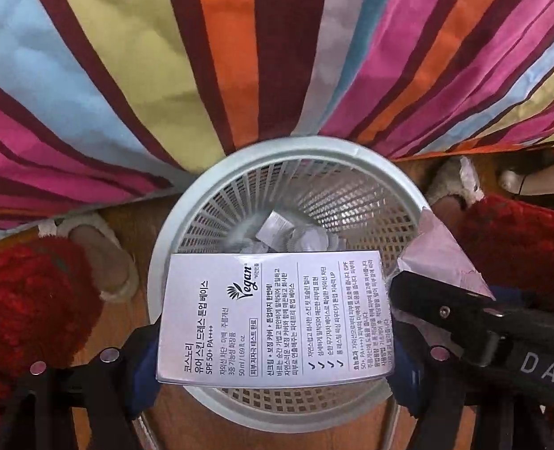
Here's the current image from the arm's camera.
Tell me how far into the scene pixel column 329, row 288 sits, measured from the camera.
a. 55 millimetres
b. 87 millimetres

b. 87 millimetres

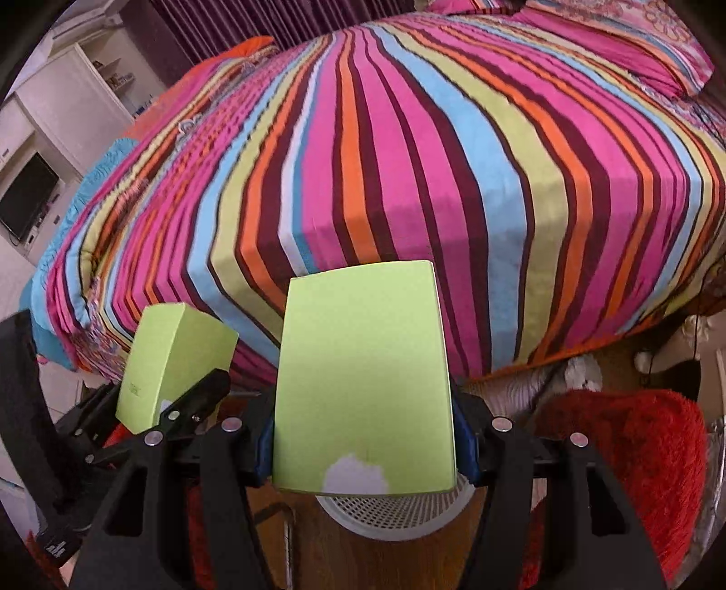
Tell me how far into the scene pixel column 213, row 189 sits, measured from the camera.
a. 169 millimetres
b. 696 millimetres
c. 434 millimetres
d. 271 millimetres

d. 271 millimetres

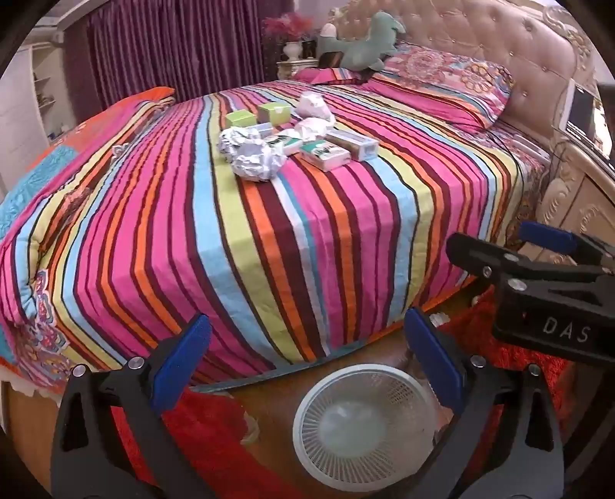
Tell me how far into the scene pixel column 300, row 321 sits, measured from the camera.
a. 694 millimetres
b. 2598 millimetres
c. 1343 millimetres
d. 359 millimetres

d. 359 millimetres

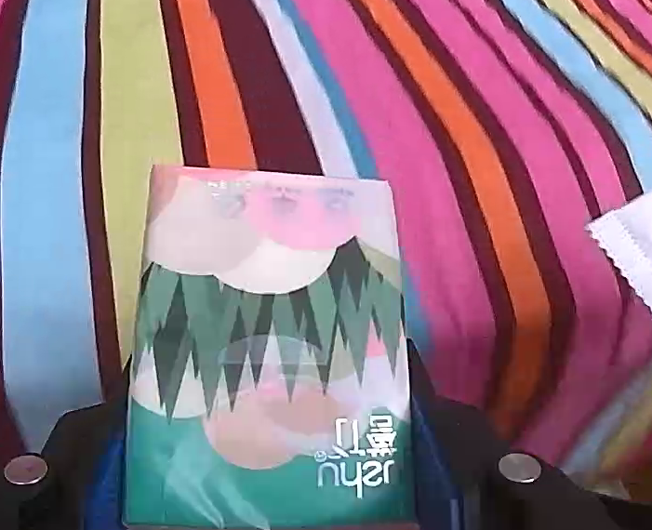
Tell me how far into the scene pixel column 273, row 463 sits, measured from the camera.
a. 86 millimetres
b. 41 millimetres
c. 19 millimetres

a. 86 millimetres

